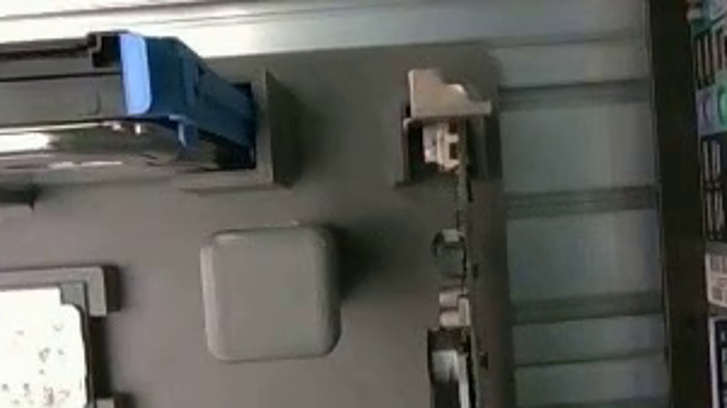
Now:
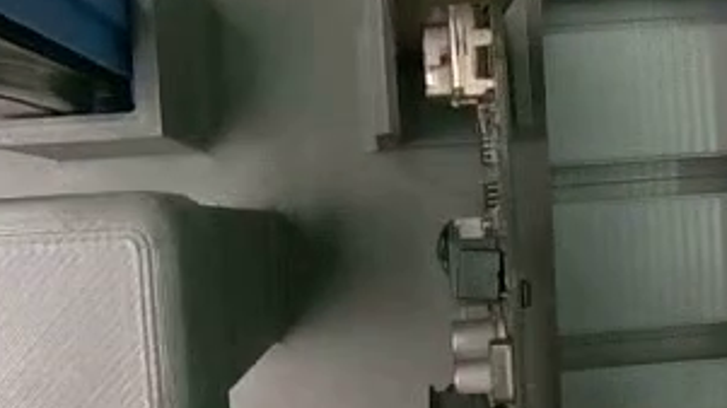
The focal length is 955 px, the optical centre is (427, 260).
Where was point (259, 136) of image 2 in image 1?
[320, 177]
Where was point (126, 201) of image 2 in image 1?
[307, 230]
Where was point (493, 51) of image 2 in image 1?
[459, 144]
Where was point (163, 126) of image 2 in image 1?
[273, 177]
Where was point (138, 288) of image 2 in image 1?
[313, 263]
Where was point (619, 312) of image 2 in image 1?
[549, 287]
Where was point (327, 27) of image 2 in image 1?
[364, 109]
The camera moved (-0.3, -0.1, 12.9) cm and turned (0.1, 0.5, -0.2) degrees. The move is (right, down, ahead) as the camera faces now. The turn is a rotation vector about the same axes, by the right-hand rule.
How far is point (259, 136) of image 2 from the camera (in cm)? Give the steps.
Same point in image 1: (320, 177)
Lens distortion: small
Without the rotation = (320, 177) rotated by (-0.1, -0.5, 0.2) degrees = (312, 178)
Disparity in x = 312 - 259 = 53 px
Pixels from centre = 312 - 427 = -115 px
Depth = (focal length · move right - pixels from centre · move ahead) / disparity = (955 · (-0.3) - (-115) · 12.9) / 53 = (-286.5 - (-1483.5)) / 53 = 1197 / 53 = 22.6 cm
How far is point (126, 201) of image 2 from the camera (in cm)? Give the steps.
Same point in image 1: (307, 230)
Lens distortion: small
Without the rotation = (307, 230) rotated by (-0.1, -0.5, 0.2) degrees = (299, 231)
Disparity in x = 299 - 126 = 173 px
Pixels from centre = 299 - 427 = -128 px
Depth = (focal length · move right - pixels from centre · move ahead) / disparity = (955 · (-0.3) - (-128) · 12.9) / 173 = (-286.5 - (-1651.2)) / 173 = 1364.7 / 173 = 7.9 cm
